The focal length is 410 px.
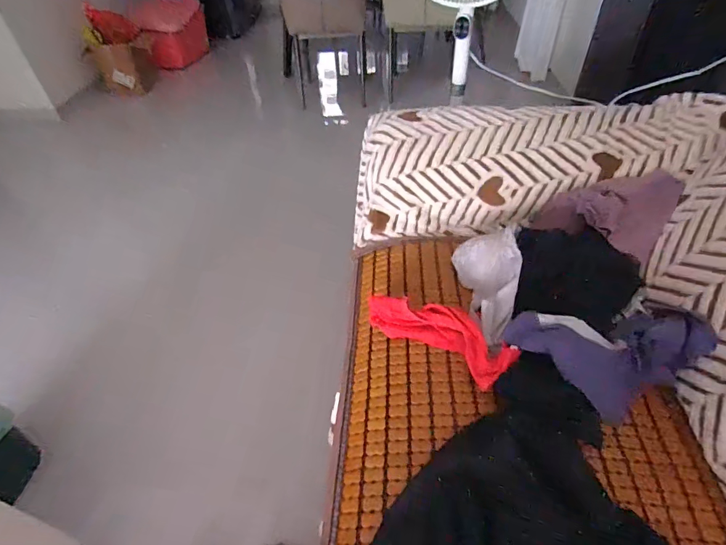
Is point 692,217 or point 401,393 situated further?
point 692,217

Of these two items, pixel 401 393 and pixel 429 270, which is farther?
pixel 429 270

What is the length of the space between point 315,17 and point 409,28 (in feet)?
1.813

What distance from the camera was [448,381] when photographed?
0.653m

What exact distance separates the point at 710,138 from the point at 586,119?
0.238 m

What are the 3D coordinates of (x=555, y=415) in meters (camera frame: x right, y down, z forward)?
(0.273, 0.203, 0.582)

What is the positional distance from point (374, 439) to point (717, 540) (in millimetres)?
448

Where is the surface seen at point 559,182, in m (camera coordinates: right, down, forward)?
(0.416, -0.190, 0.869)

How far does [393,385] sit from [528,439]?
0.682ft

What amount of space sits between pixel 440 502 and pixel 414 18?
255.2cm

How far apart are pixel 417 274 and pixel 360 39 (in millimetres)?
2238

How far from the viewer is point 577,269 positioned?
0.859 metres

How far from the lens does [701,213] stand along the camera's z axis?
2.361ft

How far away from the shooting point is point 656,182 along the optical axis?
770 millimetres

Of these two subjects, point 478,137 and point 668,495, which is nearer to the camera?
point 668,495

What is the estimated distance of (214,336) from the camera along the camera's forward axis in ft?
6.857

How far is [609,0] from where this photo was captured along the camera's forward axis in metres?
1.989

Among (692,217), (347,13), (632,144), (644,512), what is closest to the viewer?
(644,512)

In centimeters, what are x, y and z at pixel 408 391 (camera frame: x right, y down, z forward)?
(7.1, 18.8, 64.5)

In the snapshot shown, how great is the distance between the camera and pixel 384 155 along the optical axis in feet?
3.009

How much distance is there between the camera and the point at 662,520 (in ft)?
1.732

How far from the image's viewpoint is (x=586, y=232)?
0.839 m

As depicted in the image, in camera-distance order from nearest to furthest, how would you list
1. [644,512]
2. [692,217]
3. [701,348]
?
[644,512] < [701,348] < [692,217]
